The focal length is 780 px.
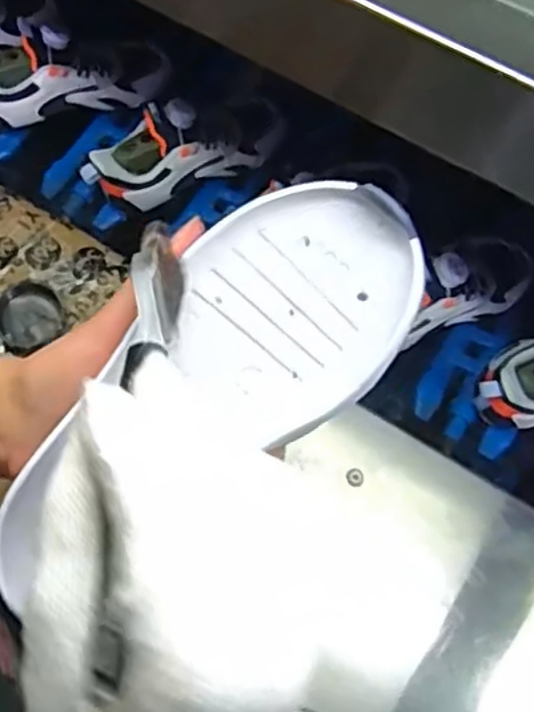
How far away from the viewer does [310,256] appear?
301 millimetres

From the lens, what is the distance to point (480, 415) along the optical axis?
716 mm

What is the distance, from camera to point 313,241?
29.9cm

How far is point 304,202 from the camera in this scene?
0.29 meters

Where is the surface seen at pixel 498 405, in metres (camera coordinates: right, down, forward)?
(0.188, 0.036, 0.664)

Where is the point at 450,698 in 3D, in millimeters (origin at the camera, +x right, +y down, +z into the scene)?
(235, 439, 1090)

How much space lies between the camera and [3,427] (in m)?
0.33

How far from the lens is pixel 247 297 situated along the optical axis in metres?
0.31

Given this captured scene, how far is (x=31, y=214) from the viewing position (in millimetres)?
707

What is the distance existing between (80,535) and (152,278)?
9.7 centimetres

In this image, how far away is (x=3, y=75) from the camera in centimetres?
71.0

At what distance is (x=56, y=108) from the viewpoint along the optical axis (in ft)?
2.49

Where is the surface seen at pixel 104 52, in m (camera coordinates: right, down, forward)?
(-0.160, -0.299, 0.728)
